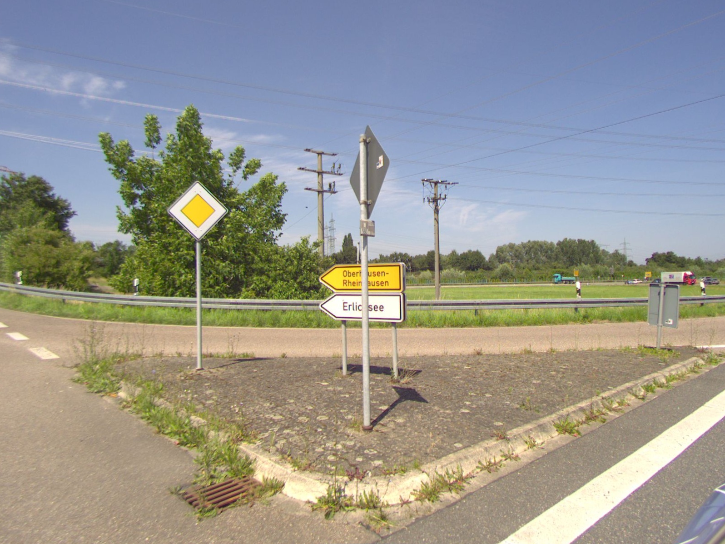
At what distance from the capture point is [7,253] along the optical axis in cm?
2980

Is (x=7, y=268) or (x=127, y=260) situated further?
(x=7, y=268)

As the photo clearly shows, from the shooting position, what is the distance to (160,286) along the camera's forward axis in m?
17.6

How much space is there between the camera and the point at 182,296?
17744 millimetres

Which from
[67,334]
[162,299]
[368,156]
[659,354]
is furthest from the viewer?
[162,299]

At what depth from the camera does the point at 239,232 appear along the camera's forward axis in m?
17.7

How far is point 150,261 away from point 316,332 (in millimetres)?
8845

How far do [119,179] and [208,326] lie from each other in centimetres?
785

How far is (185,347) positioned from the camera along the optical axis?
942 cm

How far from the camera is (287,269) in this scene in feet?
59.1

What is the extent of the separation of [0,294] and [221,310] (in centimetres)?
1130

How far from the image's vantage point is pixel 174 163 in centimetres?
1799

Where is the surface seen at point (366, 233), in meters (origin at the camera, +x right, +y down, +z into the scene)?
(0.04, -0.32, 3.92)

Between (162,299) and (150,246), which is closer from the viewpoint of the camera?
(162,299)

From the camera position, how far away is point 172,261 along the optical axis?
18.2 metres

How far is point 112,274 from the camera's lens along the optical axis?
804 inches

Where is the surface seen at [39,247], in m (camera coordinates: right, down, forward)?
(-20.70, -1.53, 29.15)

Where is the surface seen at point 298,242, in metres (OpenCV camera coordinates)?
(-2.64, -1.15, 18.64)

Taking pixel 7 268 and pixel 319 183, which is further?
pixel 319 183

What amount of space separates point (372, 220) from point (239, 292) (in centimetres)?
1465

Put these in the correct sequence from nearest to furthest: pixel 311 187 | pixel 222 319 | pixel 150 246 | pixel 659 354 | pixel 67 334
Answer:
pixel 659 354
pixel 67 334
pixel 222 319
pixel 150 246
pixel 311 187

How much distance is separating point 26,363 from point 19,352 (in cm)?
120

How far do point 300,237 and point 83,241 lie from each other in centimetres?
2051
